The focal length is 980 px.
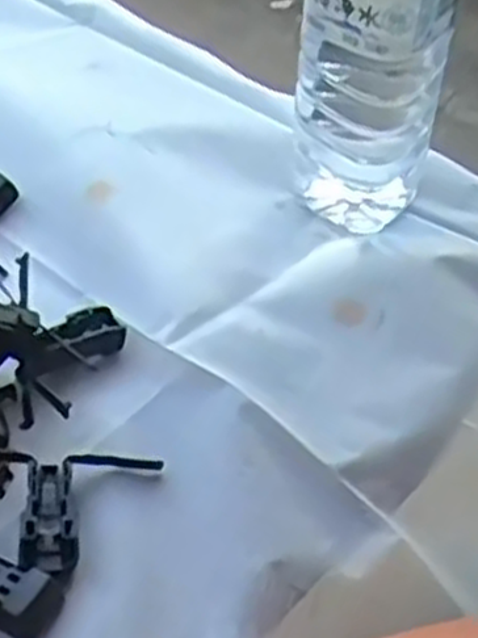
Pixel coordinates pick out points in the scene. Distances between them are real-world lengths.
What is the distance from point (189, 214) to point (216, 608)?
8.10 inches

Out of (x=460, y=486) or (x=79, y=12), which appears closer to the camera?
(x=460, y=486)

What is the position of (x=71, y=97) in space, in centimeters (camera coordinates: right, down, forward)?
(-9.7, -12.8, 56.8)

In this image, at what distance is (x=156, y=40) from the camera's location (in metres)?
0.595

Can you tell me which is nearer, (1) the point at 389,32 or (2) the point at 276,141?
(1) the point at 389,32

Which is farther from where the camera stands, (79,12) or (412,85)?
(79,12)

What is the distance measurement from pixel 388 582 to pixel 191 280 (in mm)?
166

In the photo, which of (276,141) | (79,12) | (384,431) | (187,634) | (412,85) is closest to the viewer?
(187,634)

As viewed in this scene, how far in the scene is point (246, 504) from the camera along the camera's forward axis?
0.362 meters

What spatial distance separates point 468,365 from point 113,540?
0.552 ft

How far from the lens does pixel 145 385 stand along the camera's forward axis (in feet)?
1.342

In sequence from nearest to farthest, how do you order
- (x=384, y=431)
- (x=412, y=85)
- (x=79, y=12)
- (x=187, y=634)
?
1. (x=187, y=634)
2. (x=384, y=431)
3. (x=412, y=85)
4. (x=79, y=12)

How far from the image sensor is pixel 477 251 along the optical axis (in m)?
0.468

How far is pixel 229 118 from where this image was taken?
54.1 cm

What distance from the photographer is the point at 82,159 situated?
0.484 m

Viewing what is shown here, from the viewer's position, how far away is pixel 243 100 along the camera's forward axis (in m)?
0.547

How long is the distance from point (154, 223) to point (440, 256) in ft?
0.449

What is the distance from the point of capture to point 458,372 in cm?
41.7

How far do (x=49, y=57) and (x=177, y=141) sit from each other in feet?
0.447

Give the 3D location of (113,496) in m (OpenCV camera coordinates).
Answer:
(-0.047, 0.067, 0.372)

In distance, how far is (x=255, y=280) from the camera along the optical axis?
18.13 inches

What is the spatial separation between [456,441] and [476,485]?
1.9 centimetres

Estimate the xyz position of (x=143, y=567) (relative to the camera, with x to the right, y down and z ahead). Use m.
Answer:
(-0.034, 0.089, 0.353)
